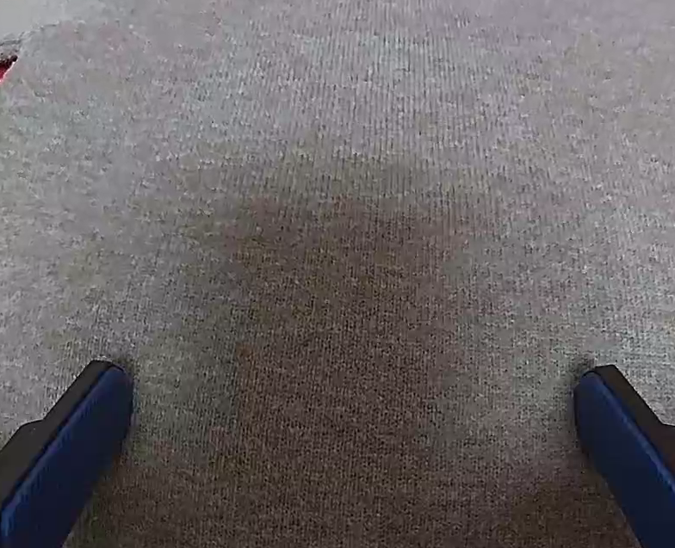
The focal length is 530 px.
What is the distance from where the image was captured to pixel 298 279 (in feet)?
0.40

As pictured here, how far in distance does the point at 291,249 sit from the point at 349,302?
0.02 m

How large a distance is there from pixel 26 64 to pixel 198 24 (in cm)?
6.6

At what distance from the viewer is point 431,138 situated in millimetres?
143

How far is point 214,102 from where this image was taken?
5.89 inches

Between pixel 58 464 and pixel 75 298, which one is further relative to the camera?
pixel 75 298

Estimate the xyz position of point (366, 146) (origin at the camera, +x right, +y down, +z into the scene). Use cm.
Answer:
(0.8, -3.4, 14.1)

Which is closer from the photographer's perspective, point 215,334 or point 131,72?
point 215,334

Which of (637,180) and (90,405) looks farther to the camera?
(637,180)

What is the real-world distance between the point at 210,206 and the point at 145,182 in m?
0.02

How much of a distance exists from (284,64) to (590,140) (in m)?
0.10

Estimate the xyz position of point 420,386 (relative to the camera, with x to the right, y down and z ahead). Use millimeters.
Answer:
(17, 24, 110)

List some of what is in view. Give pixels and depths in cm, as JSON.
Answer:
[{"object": "small grey knit sweater", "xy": [364, 143], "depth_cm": 14.2}]

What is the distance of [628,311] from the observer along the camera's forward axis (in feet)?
0.38

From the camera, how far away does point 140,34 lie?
0.17 m

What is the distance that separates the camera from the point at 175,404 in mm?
108

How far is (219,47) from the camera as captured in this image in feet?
0.54

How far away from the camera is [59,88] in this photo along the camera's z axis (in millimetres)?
152
